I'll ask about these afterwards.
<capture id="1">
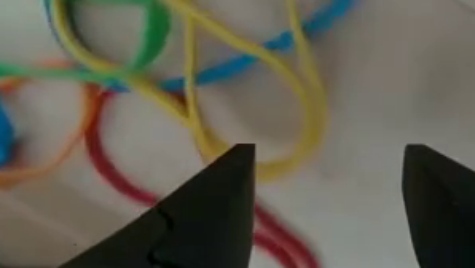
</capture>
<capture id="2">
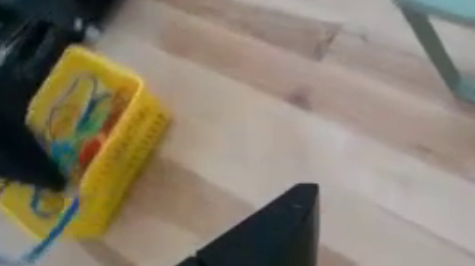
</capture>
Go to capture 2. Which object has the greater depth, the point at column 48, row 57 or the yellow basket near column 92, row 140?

the point at column 48, row 57

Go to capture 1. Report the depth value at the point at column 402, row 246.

13.0 centimetres

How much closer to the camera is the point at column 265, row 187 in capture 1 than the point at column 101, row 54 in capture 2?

53.1 centimetres

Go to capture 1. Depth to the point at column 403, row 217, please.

12.6 centimetres

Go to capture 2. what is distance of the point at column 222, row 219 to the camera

50.5 centimetres

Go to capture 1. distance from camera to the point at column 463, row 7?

10.2 centimetres

